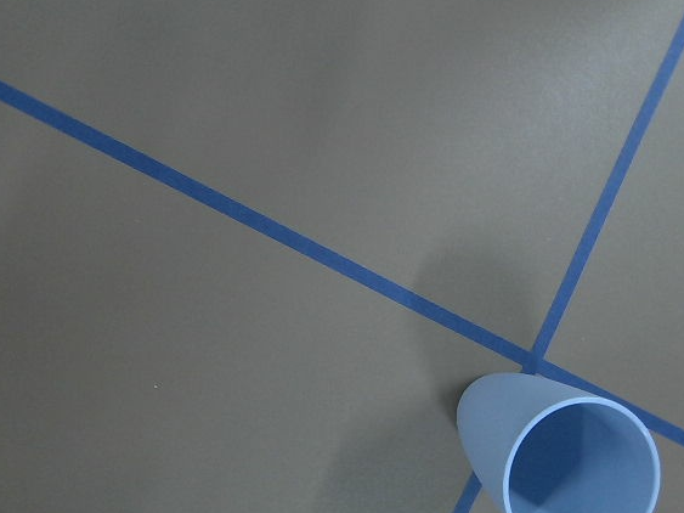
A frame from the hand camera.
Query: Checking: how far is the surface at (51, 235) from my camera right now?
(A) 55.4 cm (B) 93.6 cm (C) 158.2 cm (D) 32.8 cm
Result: D
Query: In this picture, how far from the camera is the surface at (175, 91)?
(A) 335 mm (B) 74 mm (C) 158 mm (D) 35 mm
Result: A
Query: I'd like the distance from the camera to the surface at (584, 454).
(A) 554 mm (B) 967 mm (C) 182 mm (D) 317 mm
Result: D
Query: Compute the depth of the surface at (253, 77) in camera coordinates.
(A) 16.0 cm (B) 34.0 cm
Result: B
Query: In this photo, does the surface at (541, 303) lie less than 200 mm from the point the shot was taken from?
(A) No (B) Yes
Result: A
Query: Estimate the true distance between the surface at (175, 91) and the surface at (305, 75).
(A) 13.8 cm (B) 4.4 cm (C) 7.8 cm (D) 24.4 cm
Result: C
